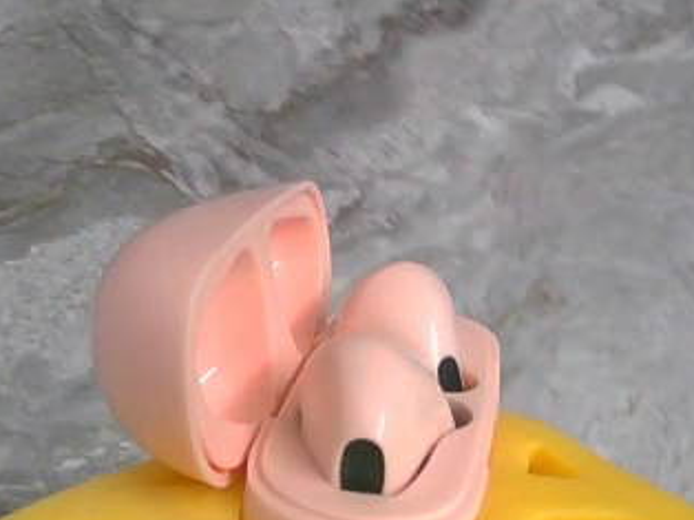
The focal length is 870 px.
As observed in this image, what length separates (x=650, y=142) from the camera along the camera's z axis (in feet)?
1.284

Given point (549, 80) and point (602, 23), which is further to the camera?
point (602, 23)

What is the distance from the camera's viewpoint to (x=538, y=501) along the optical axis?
2.90 inches

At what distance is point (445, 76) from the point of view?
40.4 cm

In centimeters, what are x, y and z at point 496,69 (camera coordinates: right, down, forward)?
(7.2, -9.2, 41.3)

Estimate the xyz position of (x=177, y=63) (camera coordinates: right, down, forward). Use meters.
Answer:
(-0.077, -0.089, 0.385)

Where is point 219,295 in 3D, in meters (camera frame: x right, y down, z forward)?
(-0.012, 0.003, 0.080)

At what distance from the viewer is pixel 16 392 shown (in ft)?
0.890

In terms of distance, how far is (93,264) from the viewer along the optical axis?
0.307 metres

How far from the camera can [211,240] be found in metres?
0.078

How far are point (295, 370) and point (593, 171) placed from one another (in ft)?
1.014

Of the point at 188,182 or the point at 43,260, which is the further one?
the point at 188,182

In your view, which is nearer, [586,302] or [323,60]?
[586,302]

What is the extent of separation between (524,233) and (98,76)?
0.636ft

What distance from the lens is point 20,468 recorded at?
10.10 inches

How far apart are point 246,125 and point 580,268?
0.484 ft

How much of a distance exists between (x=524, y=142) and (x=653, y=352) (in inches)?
4.41

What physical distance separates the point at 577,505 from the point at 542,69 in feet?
1.219

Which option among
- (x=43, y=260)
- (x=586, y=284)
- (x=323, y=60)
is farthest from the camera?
(x=323, y=60)

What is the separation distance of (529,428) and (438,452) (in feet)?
0.050

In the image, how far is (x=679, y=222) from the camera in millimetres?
359

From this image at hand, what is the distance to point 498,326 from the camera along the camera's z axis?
1.023 feet

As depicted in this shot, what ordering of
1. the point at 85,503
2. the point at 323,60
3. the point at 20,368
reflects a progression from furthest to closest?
the point at 323,60
the point at 20,368
the point at 85,503
